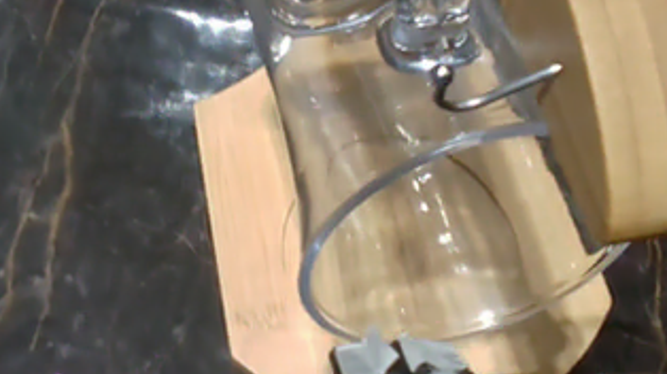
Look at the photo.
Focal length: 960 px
Q1. Depth reading at the spot at [236, 64]?
a: 212 millimeters
b: 437 millimeters
c: 902 millimeters
A1. b

Q2. How far is the spot at [400, 279] from where the picture was taken?
a: 386 millimeters
b: 107 millimeters
c: 164 millimeters
d: 252 millimeters
A2. a

Q3. Can you tell how far the spot at [154, 198] is from the camera?
a: 571 millimeters
b: 285 millimeters
c: 404 millimeters
d: 201 millimeters
A3. c

Q4. I'm wondering how far the spot at [489, 241] is from the spot at [130, 260].
a: 291 millimeters
b: 146 millimeters
A4. b

Q5. distance from camera to the spot at [130, 260]?
a: 824 millimeters
b: 185 millimeters
c: 1741 millimeters
d: 390 millimeters
A5. d

Q6. How far is the spot at [447, 247] from me, looking through this camera?
a: 203 millimeters
b: 105 millimeters
c: 393 millimeters
d: 762 millimeters
A6. c

Q7. Measure the straight-line distance from the spot at [236, 64] to the spot at [400, 279].
a: 127 millimeters
b: 186 millimeters
c: 87 millimeters
A7. a

Q8. How far from the camera would you say the spot at [489, 241] is?
a: 396 millimeters
b: 695 millimeters
A8. a

